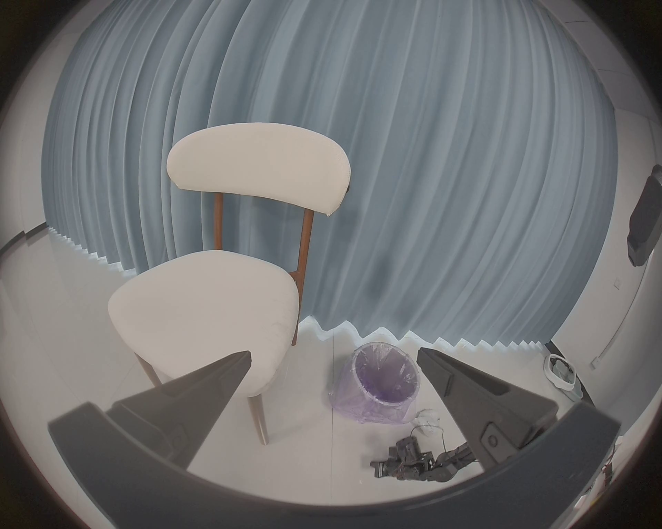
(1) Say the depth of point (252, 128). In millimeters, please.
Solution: Depth: 369 millimeters.
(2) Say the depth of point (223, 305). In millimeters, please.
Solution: Depth: 317 millimeters.
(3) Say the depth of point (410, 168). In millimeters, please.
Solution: Depth: 560 millimeters.
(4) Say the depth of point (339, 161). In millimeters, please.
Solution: Depth: 340 millimeters.
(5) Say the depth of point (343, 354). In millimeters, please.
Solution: Depth: 786 millimeters.
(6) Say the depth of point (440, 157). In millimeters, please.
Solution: Depth: 498 millimeters.
